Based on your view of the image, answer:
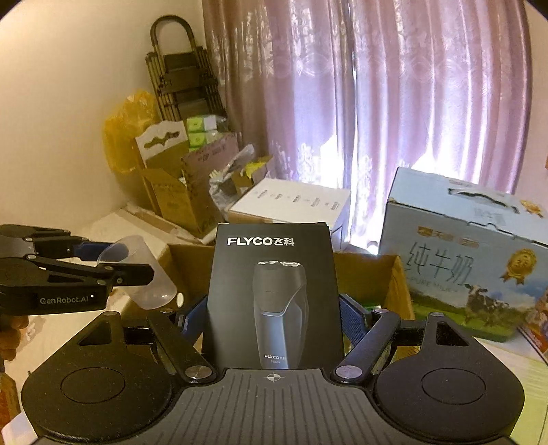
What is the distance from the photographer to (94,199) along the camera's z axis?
1.281 m

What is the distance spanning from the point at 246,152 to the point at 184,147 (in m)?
0.410

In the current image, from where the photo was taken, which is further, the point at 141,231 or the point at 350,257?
the point at 141,231

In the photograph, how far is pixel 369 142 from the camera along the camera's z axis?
1.191 metres

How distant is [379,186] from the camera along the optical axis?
1284mm

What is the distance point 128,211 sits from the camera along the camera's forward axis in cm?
139.3

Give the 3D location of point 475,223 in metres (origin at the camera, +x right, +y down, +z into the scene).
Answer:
(0.231, -0.014, 0.222)

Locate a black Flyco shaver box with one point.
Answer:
(272, 291)

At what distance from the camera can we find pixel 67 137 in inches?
40.07

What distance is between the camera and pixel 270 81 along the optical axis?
1.290 meters

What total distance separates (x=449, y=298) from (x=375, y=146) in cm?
108.1

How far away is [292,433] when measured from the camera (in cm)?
3.8

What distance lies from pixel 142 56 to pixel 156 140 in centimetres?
64.4

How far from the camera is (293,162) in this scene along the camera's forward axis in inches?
58.61

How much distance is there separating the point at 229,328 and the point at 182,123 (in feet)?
4.842

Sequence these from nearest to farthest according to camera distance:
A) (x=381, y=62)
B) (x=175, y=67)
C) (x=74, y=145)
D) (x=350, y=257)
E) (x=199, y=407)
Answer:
1. (x=199, y=407)
2. (x=350, y=257)
3. (x=381, y=62)
4. (x=74, y=145)
5. (x=175, y=67)

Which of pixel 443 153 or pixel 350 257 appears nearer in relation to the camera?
pixel 350 257

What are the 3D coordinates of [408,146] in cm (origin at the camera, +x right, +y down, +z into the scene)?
(66.3, -43.5, 106.4)
